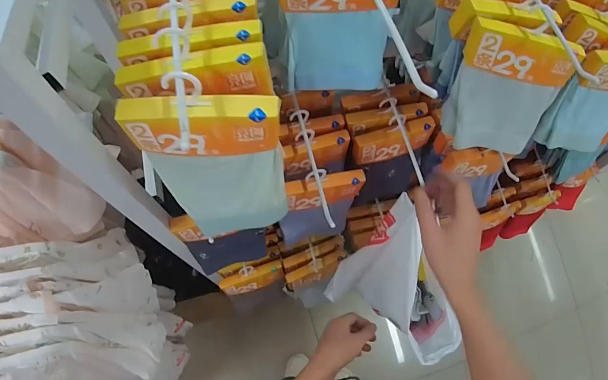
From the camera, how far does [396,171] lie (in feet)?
2.299

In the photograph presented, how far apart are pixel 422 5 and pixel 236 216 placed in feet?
1.214

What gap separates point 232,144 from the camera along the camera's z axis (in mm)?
337

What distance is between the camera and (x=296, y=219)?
2.101 ft

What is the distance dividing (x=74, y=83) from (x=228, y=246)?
0.442m

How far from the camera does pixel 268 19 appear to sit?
466 millimetres

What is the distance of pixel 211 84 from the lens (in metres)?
0.329

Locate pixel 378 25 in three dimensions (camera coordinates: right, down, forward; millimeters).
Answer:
(91, -205, 445)

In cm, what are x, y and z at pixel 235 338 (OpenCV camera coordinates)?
(-26.9, 57.0, 141.2)

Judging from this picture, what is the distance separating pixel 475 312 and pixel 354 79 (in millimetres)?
326

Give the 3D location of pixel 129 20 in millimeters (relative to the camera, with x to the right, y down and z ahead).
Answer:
(-171, -175, 334)

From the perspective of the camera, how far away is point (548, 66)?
0.366m

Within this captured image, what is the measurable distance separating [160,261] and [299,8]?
1.083m

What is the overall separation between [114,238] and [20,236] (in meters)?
0.190

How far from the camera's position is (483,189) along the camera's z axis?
27.48 inches

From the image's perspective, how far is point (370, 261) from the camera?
27.88 inches

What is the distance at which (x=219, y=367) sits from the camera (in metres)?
1.460
